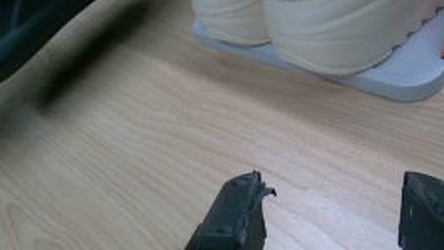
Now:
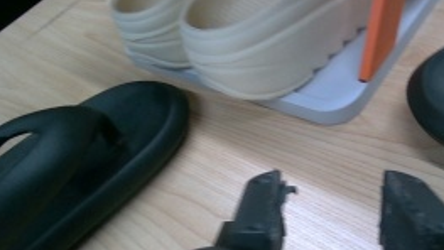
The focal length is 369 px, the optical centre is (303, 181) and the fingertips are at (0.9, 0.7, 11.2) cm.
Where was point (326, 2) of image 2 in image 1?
out of view
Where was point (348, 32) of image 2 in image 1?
[428, 11]
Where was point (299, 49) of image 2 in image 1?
[383, 24]
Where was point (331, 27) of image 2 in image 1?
[415, 4]
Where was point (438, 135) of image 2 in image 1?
out of view
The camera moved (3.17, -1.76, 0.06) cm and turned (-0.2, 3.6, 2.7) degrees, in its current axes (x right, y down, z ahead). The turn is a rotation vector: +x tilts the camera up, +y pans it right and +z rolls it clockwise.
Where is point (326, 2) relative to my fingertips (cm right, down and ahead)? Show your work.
Match in image 1: out of view, so can't triangulate
Estimated depth ≈ 22.0 cm
Right of the camera = (x - centre x) × depth / focal length = (326 - 303) × 22.0 / 369 = 1.4 cm
Down from the camera = (y - centre y) × depth / focal length = (2 - 181) × 22.0 / 369 = -10.7 cm
From the fingertips = (right, down, depth) - fingertips = (1.4, -10.7, 22.0) - (0.9, 0.7, 11.2) = (0.5, -11.4, 10.8) cm
Between the fingers? no
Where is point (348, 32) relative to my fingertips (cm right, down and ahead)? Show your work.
Match in image 1: (428, 11)
Lens distortion: small
Without the rotation = (428, 11) rotated by (0.2, -3.6, -2.7) degrees = (395, 7)
Parallax in x = 395 - 348 = 47 px
Pixels from centre = 395 - 303 = 92 px
Depth = (focal length × move right - pixels from centre × move ahead) / parallax = (369 × 3.17 - 92 × 0.06) / 47 = (1169.73 - 5.52) / 47 = 1164.21 / 47 = 24.8 cm
Right of the camera = (x - centre x) × depth / focal length = (348 - 303) × 24.8 / 369 = 3.0 cm
Down from the camera = (y - centre y) × depth / focal length = (32 - 181) × 24.8 / 369 = -10.0 cm
From the fingertips = (right, down, depth) - fingertips = (3.0, -10.0, 24.8) - (0.9, 0.7, 11.2) = (2.1, -10.7, 13.6) cm
Between the fingers? no
